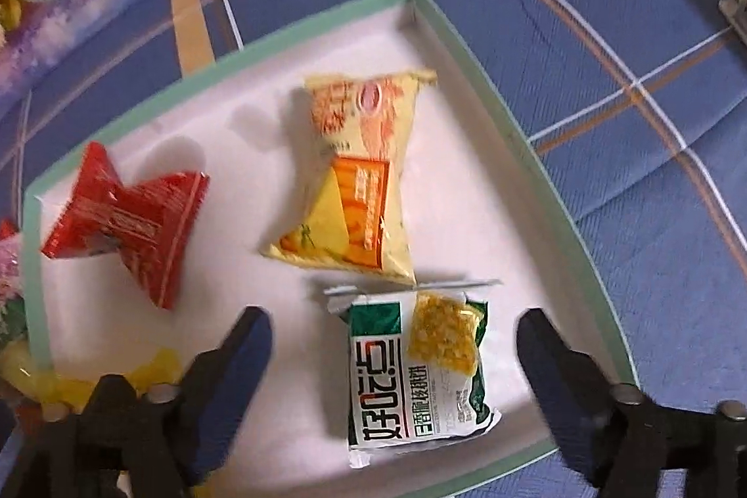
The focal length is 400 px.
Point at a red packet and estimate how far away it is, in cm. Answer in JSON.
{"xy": [127, 221], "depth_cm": 16.4}
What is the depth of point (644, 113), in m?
0.192
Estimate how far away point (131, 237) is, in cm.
16.4
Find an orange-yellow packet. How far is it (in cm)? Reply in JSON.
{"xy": [357, 181], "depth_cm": 15.4}
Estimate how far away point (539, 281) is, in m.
0.170
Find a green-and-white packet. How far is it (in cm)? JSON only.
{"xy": [423, 378], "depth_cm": 13.8}
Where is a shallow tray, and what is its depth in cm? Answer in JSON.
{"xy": [318, 30], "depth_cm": 20.8}
